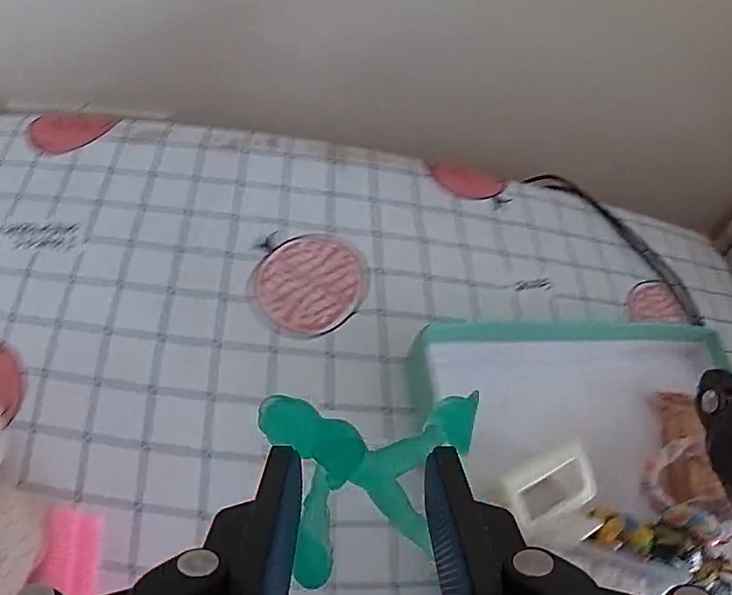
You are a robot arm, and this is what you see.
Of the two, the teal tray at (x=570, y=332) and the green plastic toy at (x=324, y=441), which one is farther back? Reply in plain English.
Farther: the teal tray
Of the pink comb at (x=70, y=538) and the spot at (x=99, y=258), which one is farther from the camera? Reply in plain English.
The spot at (x=99, y=258) is the more distant one.
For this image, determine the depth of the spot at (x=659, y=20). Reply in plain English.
It's 0.352 meters away.
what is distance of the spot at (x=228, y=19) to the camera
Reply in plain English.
Looks like 0.364 meters.
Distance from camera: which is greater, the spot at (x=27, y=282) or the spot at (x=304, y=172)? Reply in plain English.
the spot at (x=304, y=172)
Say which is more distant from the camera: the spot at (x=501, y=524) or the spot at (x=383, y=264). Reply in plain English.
The spot at (x=383, y=264), I'd say.
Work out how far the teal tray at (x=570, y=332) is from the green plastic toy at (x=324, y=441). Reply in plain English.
Around 0.210 meters.
